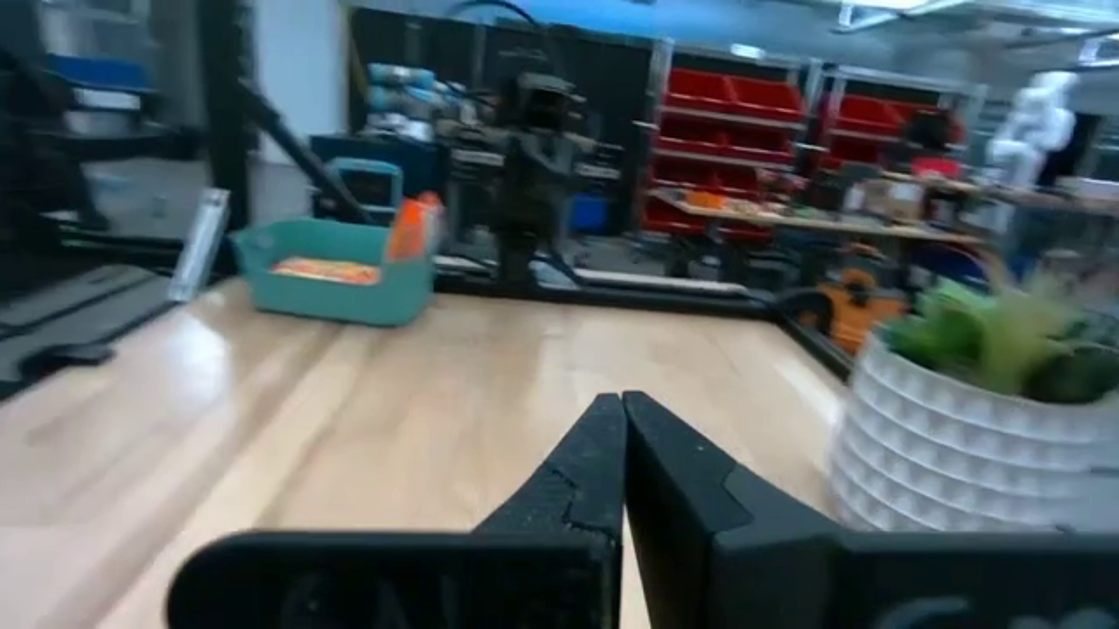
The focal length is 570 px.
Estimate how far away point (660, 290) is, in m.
0.713
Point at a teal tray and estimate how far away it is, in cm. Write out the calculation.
Pixel: (382, 304)
Endpoints: (239, 259), (431, 283)
Apparent span = √((431 - 239)² + (283 - 259)²) = 193 px
True span ≈ 18.3 cm
Distance = focal length × true span / apparent span = 570 × 18.3 / 193 = 54.0 cm
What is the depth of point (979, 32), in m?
3.476
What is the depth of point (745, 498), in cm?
6.4
